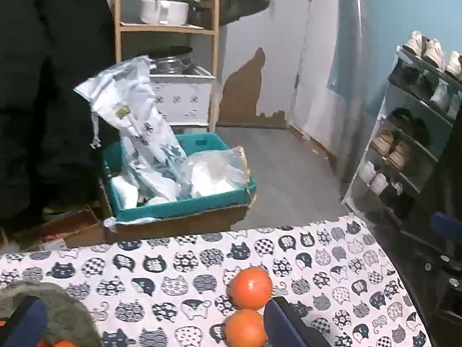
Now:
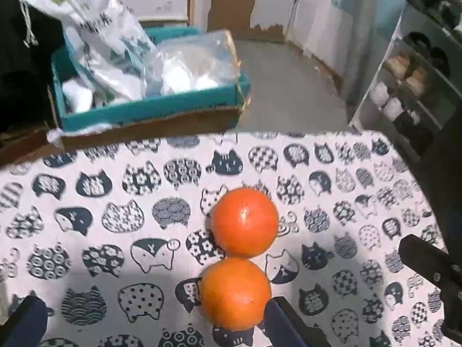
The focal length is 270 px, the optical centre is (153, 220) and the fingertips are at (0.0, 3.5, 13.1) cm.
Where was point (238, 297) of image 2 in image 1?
[249, 330]
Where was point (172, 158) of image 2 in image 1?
[204, 248]
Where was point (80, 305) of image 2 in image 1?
[151, 338]
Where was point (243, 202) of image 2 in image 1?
[251, 276]
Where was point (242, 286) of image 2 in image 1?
[251, 324]
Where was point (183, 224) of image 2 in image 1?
[212, 291]
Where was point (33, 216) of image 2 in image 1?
[115, 282]
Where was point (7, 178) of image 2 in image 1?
[89, 253]
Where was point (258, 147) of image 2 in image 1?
[261, 239]
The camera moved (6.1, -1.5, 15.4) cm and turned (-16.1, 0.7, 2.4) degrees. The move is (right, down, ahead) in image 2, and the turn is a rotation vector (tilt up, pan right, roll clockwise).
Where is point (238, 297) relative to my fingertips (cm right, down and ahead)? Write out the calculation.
Match in image 1: (249, 330)
Lens distortion: too large to triangulate
Estimated depth ≈ 19.4 cm
Right of the camera ≈ 6.5 cm
Down from the camera ≈ 5.9 cm
Offset = (right, down, depth) − fingertips = (6.5, 5.9, 19.4) − (0.0, 3.5, 13.1) = (6.5, 2.4, 6.3) cm
Between the fingers? no
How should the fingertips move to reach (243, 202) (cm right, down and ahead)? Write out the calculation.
Match in image 1: (251, 276)
Lens distortion: small
Corrected for the turn = (251, 276) rotated by (16.1, -0.7, -2.4) degrees = (246, 195)
Shift in y = 195 − 202 = -7 px, too small to triangulate
Estimated depth ≈ 23.0 cm
Right of the camera ≈ 8.0 cm
Down from the camera ≈ -1.7 cm
Offset = (right, down, depth) − fingertips = (8.0, -1.7, 23.0) − (0.0, 3.5, 13.1) = (8.0, -5.2, 9.9) cm
Between the fingers? no
